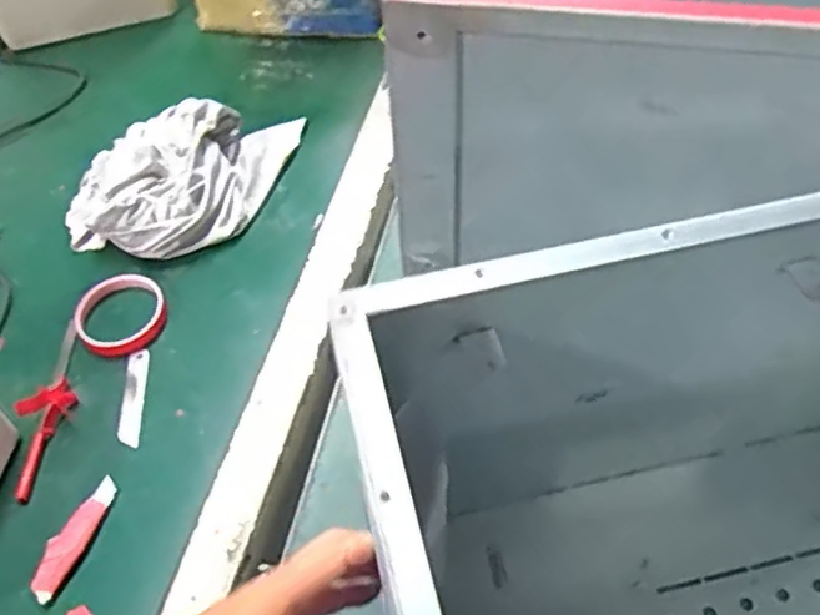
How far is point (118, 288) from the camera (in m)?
0.764
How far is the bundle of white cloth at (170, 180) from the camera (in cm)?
84.8
